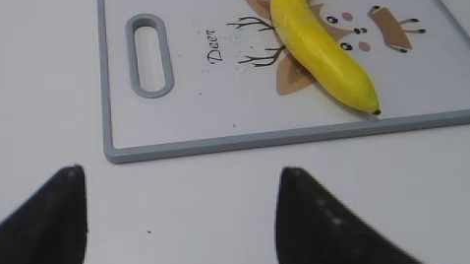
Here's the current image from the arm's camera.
How far ahead of the fingertips, in the direction they point, is the banana? Tell me briefly.
Around 28.3 cm to go.
Is the banana left or right of the robot hand? Answer in a sentence.
It's right for the banana.
